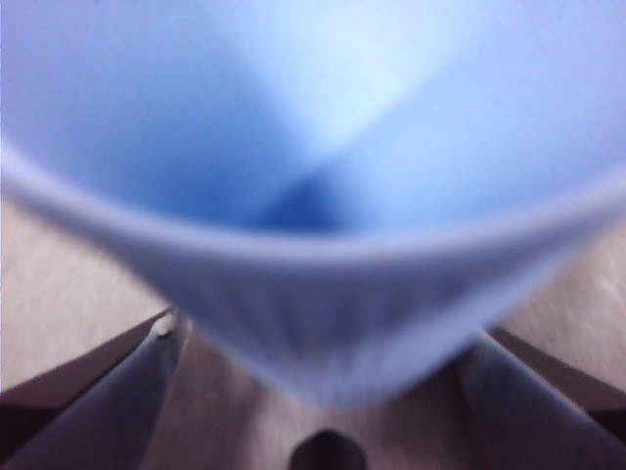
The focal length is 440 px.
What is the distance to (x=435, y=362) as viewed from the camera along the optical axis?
0.408 feet

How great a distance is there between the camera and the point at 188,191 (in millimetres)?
162

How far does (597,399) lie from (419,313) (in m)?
0.06

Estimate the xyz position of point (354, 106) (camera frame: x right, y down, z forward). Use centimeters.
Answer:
(1.2, -4.5, 15.6)

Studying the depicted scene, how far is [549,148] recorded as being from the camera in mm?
153

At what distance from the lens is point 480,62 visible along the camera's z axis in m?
0.15

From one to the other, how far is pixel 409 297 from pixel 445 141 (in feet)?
0.21

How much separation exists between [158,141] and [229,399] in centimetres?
11.2

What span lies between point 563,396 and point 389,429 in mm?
29

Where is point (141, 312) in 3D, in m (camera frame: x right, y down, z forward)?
(-0.055, 0.024, 0.135)

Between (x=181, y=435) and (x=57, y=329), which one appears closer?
(x=181, y=435)

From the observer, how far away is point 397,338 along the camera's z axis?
12.7 cm

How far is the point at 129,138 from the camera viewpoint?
6.36 inches

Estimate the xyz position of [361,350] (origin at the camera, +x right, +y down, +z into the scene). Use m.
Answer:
(0.009, 0.027, 0.102)

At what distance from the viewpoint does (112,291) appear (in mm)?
139

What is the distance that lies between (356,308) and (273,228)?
0.164 ft

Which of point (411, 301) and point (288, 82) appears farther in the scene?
point (288, 82)

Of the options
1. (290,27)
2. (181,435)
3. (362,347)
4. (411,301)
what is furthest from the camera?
(290,27)

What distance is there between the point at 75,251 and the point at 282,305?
0.08 meters

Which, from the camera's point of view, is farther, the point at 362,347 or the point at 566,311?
the point at 566,311

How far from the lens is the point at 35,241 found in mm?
150

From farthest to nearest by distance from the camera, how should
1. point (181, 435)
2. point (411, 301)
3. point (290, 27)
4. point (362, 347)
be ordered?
point (290, 27), point (411, 301), point (362, 347), point (181, 435)

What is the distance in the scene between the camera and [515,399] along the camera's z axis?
0.09 metres
